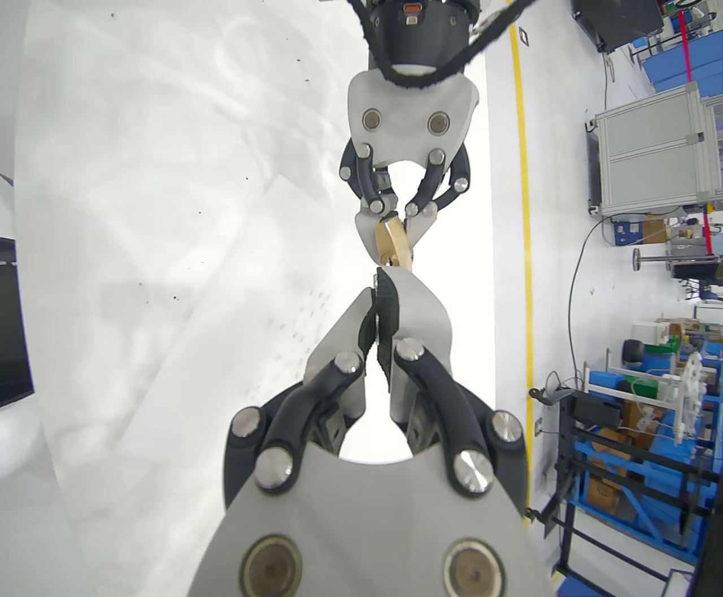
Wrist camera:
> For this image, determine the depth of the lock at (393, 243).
about 16.1 centimetres
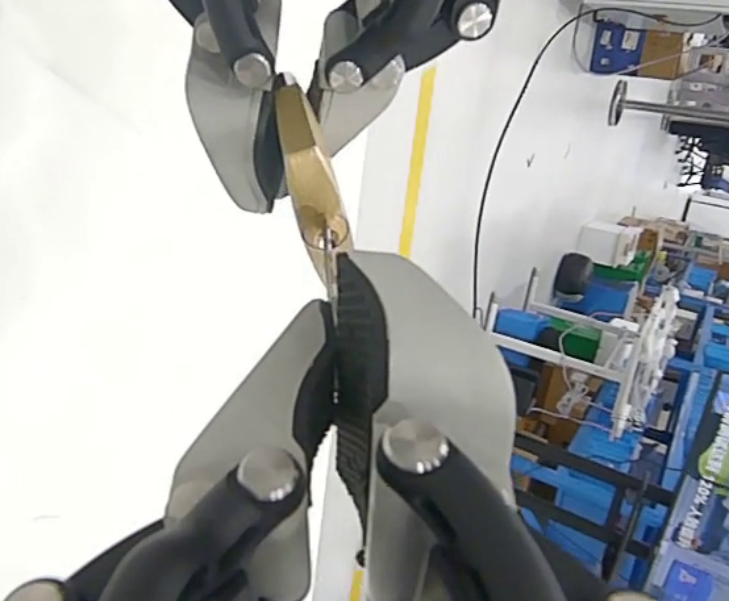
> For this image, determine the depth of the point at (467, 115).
about 242.1 centimetres
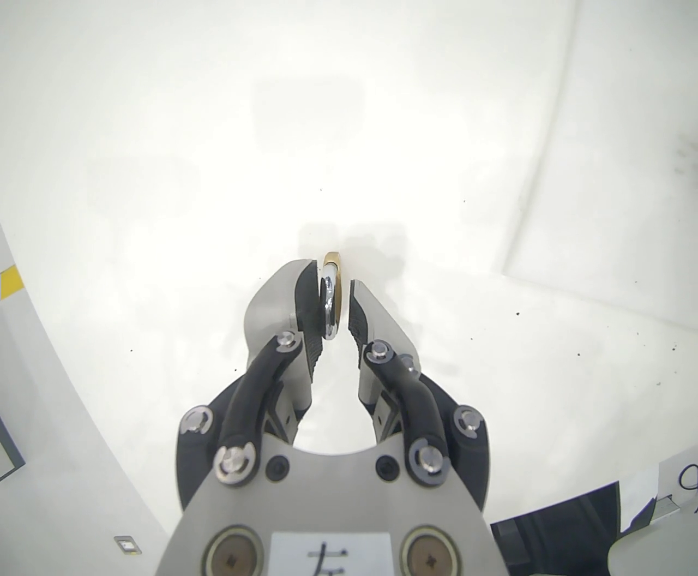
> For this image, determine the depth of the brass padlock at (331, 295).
about 12.2 centimetres
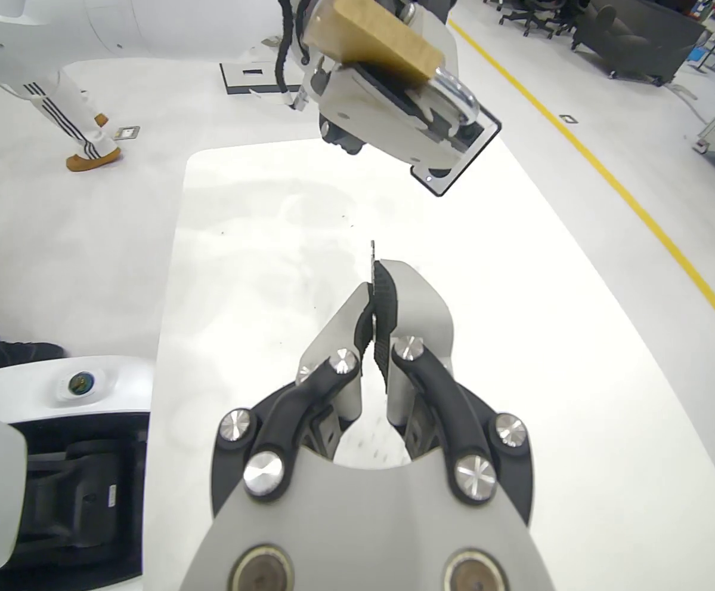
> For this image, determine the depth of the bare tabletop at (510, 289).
about 37.9 centimetres
